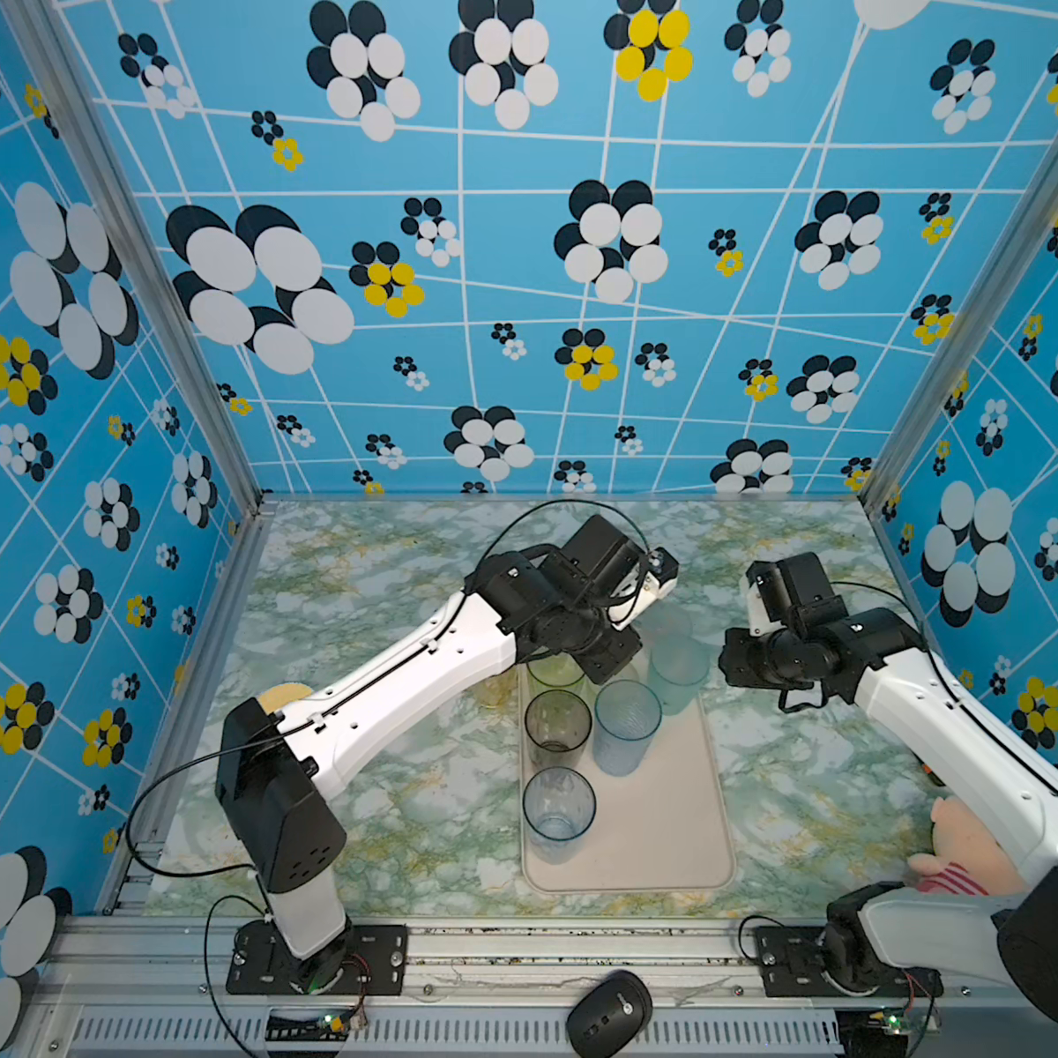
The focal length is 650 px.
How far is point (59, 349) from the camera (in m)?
0.77
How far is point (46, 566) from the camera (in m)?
0.75
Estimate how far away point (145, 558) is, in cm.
94.7
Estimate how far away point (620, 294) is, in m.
0.97
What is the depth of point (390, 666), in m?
0.48
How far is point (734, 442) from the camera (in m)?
1.18
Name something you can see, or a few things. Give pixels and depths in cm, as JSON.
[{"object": "clear colourless cup", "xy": [664, 620], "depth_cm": 97.7}, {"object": "grey-blue clear cup", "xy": [557, 813], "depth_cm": 84.2}, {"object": "aluminium front frame rail", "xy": [505, 986], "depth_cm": 73.9}]
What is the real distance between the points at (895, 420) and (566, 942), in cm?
98.8
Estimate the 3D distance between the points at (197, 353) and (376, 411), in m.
0.29
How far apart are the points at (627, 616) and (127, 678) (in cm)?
72.0
